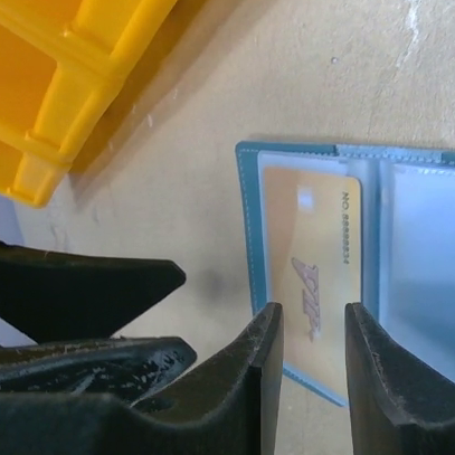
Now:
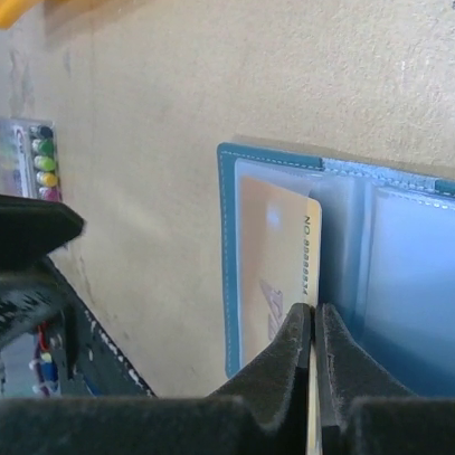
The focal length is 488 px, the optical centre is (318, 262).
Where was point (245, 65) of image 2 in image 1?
[219, 159]
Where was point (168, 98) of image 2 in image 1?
[173, 208]
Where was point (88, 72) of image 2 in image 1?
[112, 215]
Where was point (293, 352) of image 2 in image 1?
on the gripper
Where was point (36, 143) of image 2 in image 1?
hidden
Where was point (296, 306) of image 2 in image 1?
moved
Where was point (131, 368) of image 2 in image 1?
out of view
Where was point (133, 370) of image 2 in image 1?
out of view
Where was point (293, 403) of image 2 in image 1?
on the gripper
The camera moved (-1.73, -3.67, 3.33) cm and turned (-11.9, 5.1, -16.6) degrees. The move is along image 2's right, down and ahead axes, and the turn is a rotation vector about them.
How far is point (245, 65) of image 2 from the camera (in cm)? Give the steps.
Same point in image 1: (219, 159)
Lens distortion: small
Corrected for the turn = (219, 159) rotated by (11.9, -5.1, 16.6) degrees = (217, 11)
Parallax in y = 11 − 65 = -54 px
Pixels from centre = 11 − 262 = -251 px
Depth = (focal length × move down − pixels from centre × move ahead) ÷ parallax = (488 × (-3.67) − (-251) × 3.33) ÷ (-54) = (-1790.96 − (-835.83)) ÷ (-54) = -955.13 ÷ (-54) = 17.7 cm
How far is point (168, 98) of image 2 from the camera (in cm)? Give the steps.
Same point in image 1: (173, 208)
Lens distortion: small
Corrected for the turn = (173, 208) rotated by (11.9, -5.1, 16.6) degrees = (154, 49)
Parallax in y = 49 − 98 = -49 px
Pixels from centre = 49 − 262 = -213 px
Depth = (focal length × move down − pixels from centre × move ahead) ÷ parallax = (488 × (-3.67) − (-213) × 3.33) ÷ (-49) = (-1790.96 − (-709.29)) ÷ (-49) = -1081.67 ÷ (-49) = 22.1 cm
